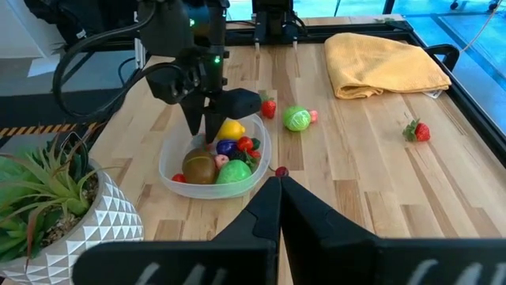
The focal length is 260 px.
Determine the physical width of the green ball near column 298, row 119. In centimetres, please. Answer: 5.0 centimetres
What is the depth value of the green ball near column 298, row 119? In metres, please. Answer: 0.458 metres
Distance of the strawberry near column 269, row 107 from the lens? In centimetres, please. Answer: 50.2 centimetres
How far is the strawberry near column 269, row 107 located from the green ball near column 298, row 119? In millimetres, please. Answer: 72 millimetres
